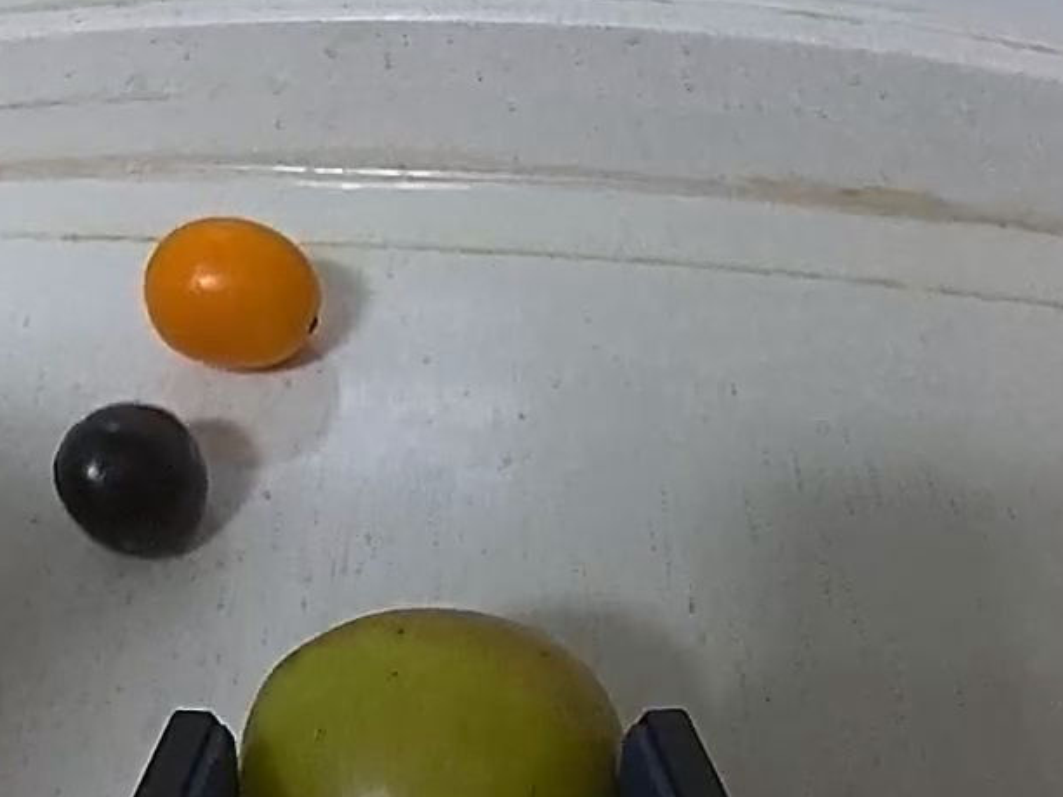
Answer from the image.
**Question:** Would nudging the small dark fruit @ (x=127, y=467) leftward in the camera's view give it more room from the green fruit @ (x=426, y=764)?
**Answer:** yes

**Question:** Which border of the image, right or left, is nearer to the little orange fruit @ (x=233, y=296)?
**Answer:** left

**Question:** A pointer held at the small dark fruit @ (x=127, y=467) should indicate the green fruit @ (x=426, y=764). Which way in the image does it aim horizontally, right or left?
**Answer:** right

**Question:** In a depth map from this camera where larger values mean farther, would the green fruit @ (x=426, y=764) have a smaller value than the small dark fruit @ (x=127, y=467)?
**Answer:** yes

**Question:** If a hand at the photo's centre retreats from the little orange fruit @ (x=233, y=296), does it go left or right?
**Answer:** right

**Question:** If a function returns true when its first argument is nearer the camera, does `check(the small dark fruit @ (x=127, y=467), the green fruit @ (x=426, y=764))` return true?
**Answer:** no

